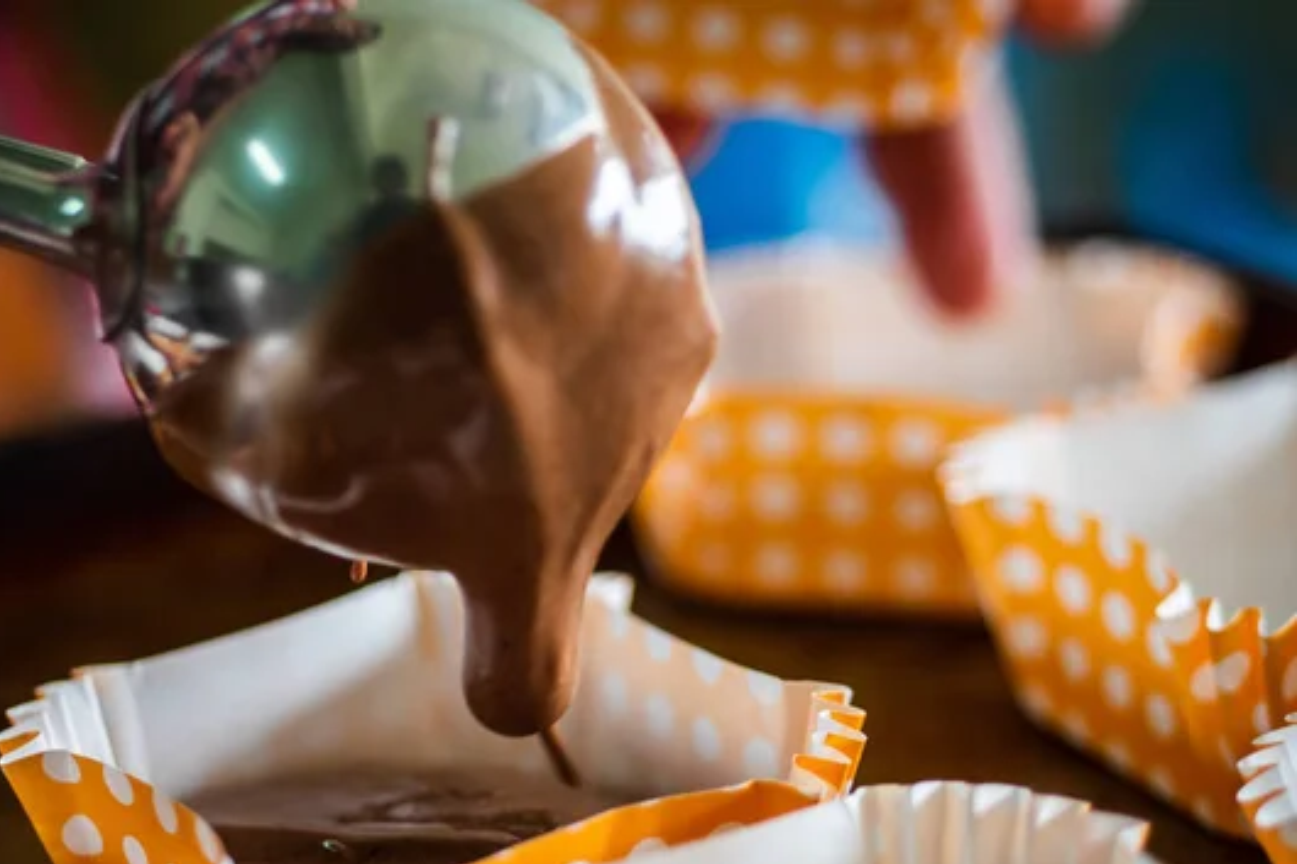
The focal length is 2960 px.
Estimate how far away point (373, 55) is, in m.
0.24
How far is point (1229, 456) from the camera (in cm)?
37.3
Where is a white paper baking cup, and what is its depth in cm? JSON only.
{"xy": [346, 723], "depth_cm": 32.5}
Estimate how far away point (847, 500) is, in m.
0.39
